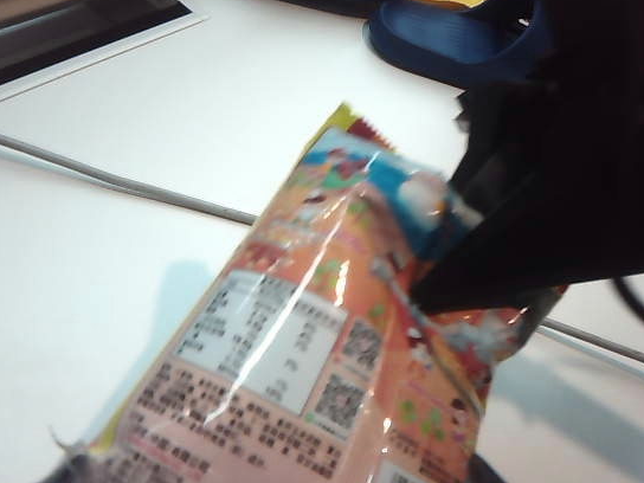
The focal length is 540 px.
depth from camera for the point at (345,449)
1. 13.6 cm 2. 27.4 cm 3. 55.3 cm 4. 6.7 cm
1
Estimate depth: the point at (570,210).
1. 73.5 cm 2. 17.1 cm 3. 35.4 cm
2
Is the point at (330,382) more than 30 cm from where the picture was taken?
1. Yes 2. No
2
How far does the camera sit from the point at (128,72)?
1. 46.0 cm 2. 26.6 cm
1
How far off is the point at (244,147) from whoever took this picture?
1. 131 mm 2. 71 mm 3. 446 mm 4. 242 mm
3
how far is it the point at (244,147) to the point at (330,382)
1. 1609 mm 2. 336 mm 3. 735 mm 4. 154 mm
2
